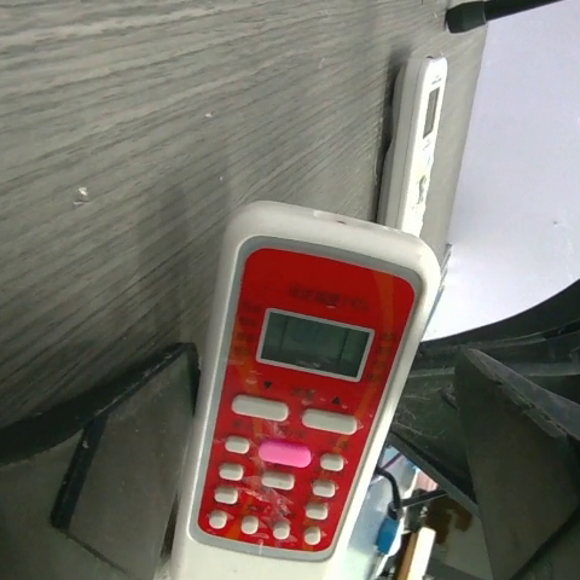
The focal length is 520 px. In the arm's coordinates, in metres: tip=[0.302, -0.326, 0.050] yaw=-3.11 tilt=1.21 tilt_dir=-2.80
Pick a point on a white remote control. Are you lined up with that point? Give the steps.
White remote control: at (326, 284)
Going straight down, the gripper lands at: (207, 325)
Gap right in the picture: about -0.011 m, ignoring height (the point only appears right of the landing spot because of the viewpoint)
Gap up in the picture: about 0.031 m
Picture right, in the arm's axes = (cos(yaw), sin(yaw)) = (cos(-3.11), sin(-3.11)) = (-1.000, -0.032)
Picture up, in the arm's axes = (-sin(yaw), cos(yaw)) = (0.032, -1.000)
Move = gap right * picture right + gap up * picture up = -0.011 * (-1.000, -0.032) + 0.031 * (0.032, -1.000) = (0.012, -0.031) m
Target = tip + move = (0.302, -0.326) + (0.012, -0.031) = (0.314, -0.357) m
Distance to move = sqrt(0.012^2 + (-0.031)^2) = 0.033 m
Lined up (within 0.02 m)? 0.033 >= 0.02, so no
